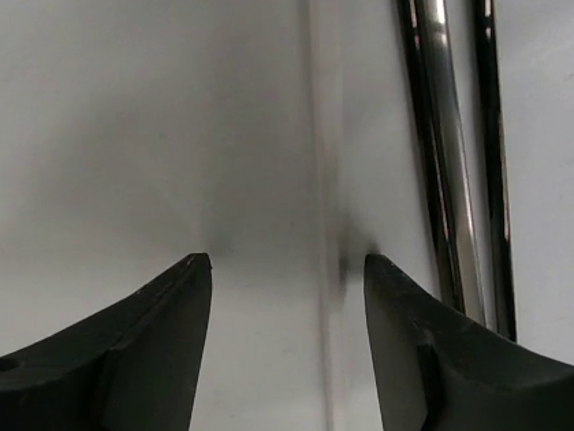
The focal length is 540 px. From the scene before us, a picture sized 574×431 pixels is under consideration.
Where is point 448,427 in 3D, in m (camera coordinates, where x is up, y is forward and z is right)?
(-0.026, 0.065, 0.020)

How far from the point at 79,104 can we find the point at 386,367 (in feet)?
0.30

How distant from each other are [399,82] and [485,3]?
2.3 cm

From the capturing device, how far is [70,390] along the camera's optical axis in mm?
65

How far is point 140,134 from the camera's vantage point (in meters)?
0.13

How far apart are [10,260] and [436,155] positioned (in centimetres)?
13.0

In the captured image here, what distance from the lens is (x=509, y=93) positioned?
111mm

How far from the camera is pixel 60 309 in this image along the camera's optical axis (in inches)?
7.07

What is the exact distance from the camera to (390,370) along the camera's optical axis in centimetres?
10.8

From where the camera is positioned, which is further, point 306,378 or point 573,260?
point 306,378

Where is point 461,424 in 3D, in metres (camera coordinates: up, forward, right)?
(-0.024, 0.060, 0.020)

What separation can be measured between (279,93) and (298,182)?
2.5 cm

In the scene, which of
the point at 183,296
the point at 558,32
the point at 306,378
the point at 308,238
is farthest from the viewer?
the point at 306,378

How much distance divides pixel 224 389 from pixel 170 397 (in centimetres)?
9.3

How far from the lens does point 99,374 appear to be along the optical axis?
75mm

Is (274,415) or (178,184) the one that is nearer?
(178,184)

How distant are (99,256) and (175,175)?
0.138 feet

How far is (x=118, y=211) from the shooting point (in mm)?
147

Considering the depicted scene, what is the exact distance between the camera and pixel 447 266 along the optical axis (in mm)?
145

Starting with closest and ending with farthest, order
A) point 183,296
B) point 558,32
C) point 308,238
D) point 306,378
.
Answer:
point 558,32 < point 183,296 < point 308,238 < point 306,378

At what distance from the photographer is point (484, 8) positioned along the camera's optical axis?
100mm

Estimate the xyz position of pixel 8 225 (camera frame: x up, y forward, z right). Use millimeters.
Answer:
(-3, 156, -80)

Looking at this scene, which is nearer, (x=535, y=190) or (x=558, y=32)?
(x=558, y=32)
